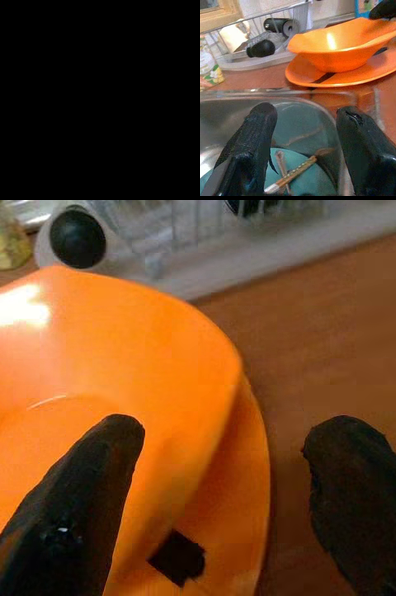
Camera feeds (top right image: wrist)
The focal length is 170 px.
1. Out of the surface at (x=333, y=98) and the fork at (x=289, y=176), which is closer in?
The surface at (x=333, y=98)
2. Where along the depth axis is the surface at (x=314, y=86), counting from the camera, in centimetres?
About 24.8 cm
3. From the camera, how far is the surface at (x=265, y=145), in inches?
About 2.8 in
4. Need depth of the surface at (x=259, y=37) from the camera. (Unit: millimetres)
About 555 mm
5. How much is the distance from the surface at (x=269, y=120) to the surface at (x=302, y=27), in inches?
About 24.9 in
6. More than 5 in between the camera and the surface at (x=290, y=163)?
Yes
